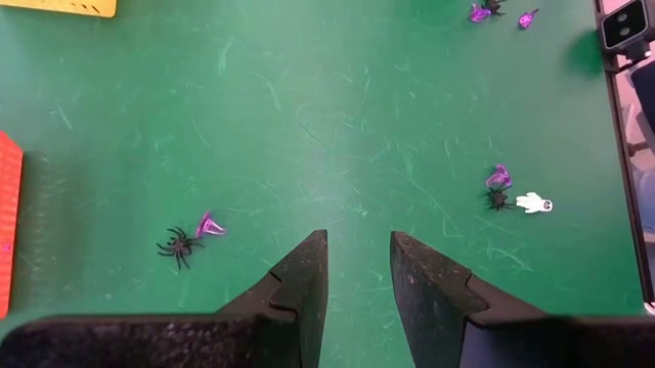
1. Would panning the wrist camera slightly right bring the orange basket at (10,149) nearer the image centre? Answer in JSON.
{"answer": "no"}
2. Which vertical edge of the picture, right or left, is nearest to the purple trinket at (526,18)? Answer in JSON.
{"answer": "right"}
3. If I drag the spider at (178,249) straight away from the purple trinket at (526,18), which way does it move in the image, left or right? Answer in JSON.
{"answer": "left"}
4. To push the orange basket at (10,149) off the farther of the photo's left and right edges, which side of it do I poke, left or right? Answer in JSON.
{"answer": "left"}
